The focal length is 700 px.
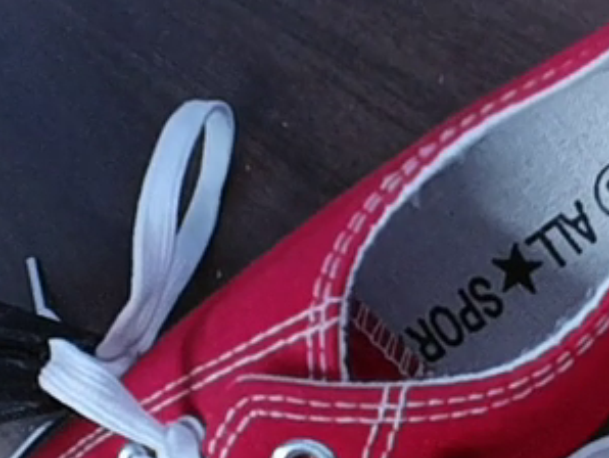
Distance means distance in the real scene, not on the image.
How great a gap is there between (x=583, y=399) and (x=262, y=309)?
5.2cm

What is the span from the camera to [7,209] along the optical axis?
0.22 metres

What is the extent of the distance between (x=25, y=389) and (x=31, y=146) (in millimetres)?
112

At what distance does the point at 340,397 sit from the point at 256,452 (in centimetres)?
1.6

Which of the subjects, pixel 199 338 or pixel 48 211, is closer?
pixel 199 338

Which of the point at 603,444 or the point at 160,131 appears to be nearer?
the point at 603,444

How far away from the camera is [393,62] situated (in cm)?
18.2

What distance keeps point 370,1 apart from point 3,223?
140 mm

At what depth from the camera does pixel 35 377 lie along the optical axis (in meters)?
0.14

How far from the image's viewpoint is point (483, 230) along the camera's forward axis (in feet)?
0.36

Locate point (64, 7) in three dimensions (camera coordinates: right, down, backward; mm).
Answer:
(-90, -76, -235)

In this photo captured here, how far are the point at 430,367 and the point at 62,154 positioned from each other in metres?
0.15

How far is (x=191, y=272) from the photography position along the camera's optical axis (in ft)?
0.61

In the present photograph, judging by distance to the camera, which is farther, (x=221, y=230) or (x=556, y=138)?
(x=221, y=230)

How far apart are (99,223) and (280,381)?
119mm

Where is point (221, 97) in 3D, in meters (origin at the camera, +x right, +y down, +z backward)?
(-0.024, -0.037, -0.199)

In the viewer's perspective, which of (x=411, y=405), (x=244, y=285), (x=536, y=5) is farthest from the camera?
(x=536, y=5)

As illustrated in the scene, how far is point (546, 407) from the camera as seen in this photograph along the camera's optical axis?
9.7cm

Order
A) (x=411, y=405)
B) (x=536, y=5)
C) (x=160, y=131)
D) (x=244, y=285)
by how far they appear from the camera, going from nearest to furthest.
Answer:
(x=411, y=405) < (x=244, y=285) < (x=536, y=5) < (x=160, y=131)

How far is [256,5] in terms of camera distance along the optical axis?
0.20 meters

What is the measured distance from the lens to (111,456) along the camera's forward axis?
0.412 feet

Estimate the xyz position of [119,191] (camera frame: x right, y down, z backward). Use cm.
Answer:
(-5.6, -1.0, -20.4)

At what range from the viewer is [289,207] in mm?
183
